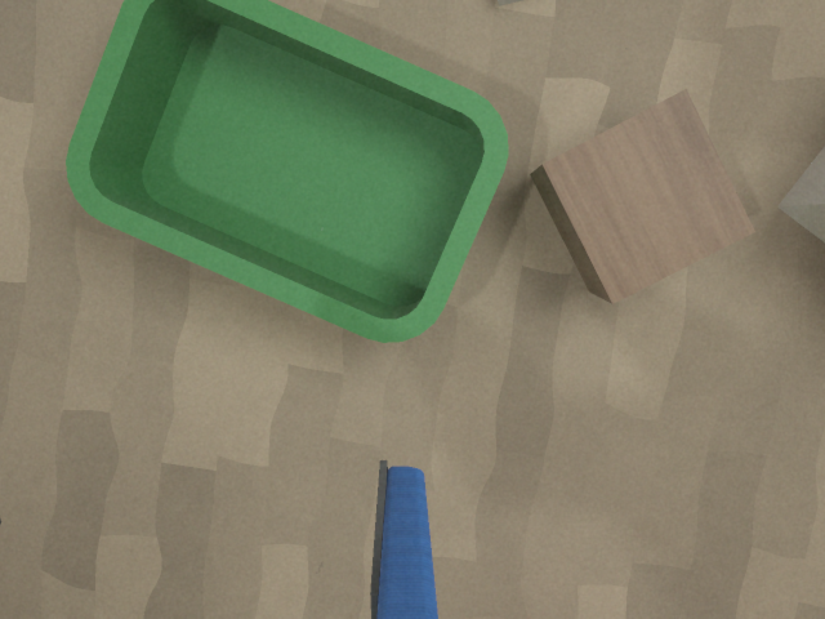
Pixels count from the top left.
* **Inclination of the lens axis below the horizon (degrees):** 83
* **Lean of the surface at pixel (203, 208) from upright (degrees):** 90
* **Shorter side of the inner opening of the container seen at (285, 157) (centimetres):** 5.9
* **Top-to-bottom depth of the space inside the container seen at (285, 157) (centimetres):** 3.6
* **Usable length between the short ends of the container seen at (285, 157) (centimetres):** 9.7
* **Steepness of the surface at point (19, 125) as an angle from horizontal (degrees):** 0
